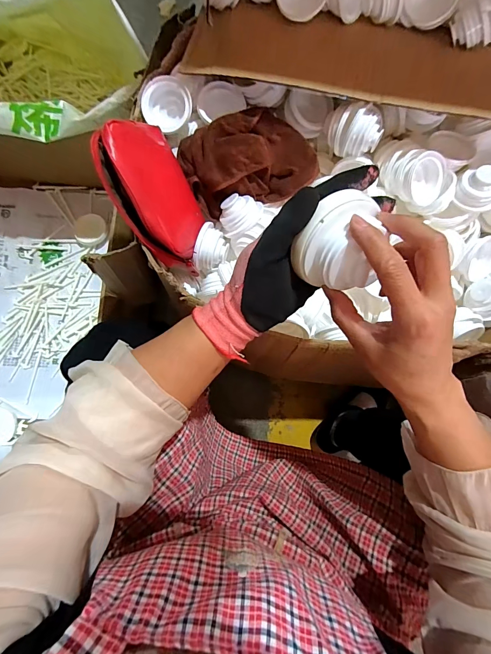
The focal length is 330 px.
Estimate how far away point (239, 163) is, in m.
0.469
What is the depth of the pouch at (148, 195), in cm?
45.8
